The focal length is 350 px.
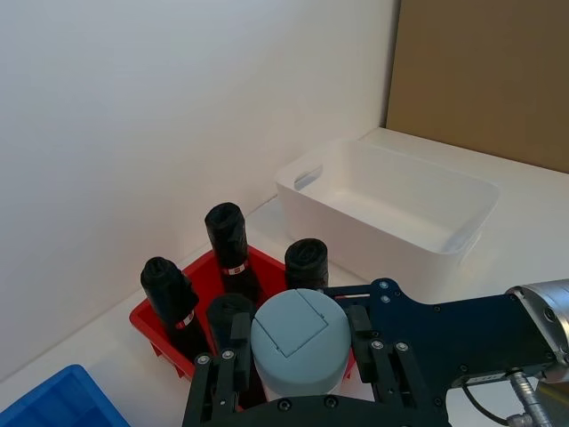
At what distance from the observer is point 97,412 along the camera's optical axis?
1.283 ft

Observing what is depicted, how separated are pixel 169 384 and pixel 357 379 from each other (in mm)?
226

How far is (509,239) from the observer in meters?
0.586

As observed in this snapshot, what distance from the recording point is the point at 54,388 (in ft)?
1.162

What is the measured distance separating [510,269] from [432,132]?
18.40 inches

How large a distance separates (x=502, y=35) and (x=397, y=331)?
0.770m

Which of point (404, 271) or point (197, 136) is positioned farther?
point (197, 136)

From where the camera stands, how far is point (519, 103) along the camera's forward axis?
748 millimetres

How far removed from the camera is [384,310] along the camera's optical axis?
208 mm

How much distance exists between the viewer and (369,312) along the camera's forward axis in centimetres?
21.3

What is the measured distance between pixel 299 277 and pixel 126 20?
1.136 ft

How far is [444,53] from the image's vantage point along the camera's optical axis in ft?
2.621

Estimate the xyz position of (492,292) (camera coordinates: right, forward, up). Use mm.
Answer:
(298, 501, -120)

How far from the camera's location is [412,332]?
19.7 cm

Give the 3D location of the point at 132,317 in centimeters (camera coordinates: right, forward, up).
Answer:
(-18.4, 41.5, -12.9)

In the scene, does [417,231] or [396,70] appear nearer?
[417,231]

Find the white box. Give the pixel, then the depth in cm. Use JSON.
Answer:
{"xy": [391, 205], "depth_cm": 64.6}
